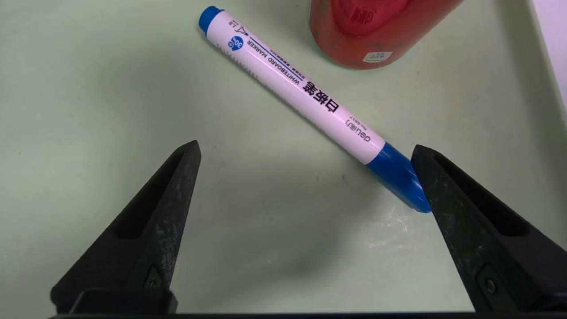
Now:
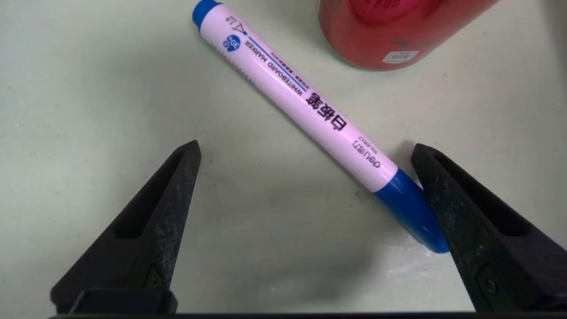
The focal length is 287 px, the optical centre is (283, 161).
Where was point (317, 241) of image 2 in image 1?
[308, 218]
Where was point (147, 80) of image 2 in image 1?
[157, 75]
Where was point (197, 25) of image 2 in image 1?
[204, 29]
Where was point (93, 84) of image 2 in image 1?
[109, 78]
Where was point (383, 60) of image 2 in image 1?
[364, 59]
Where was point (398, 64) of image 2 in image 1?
[376, 63]
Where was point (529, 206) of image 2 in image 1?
[489, 187]
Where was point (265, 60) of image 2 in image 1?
[265, 56]
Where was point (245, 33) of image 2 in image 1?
[247, 34]
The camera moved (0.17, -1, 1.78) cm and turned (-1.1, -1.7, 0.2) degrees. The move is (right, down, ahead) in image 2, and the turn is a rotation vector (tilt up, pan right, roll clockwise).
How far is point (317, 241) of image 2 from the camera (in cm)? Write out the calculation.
Same point in image 1: (308, 218)
Lens distortion: small
Corrected for the turn = (308, 218) rotated by (1.1, 1.7, -0.2) degrees = (317, 212)
Disparity in y = 212 − 241 = -29 px
Pixels from centre = 212 − 161 = 51 px
Depth = (focal length × move down − pixels from centre × move ahead) / disparity = (287 × (-1) − 51 × 1.78) / (-29) = (-287 − 90.78) / (-29) = -377.78 / (-29) = 13.0 cm
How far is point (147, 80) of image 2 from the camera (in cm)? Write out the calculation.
Same point in image 1: (157, 75)
Lens distortion: small
Corrected for the turn = (157, 75) rotated by (1.1, 1.7, -0.2) degrees = (166, 71)
Disparity in x = 166 − 147 = 19 px
Pixels from centre = 166 − 283 = -117 px
Depth = (focal length × move right − pixels from centre × move ahead) / disparity = (287 × 0.17 − (-117) × 1.78) / 19 = (48.79 − (-208.26)) / 19 = 257.05 / 19 = 13.5 cm
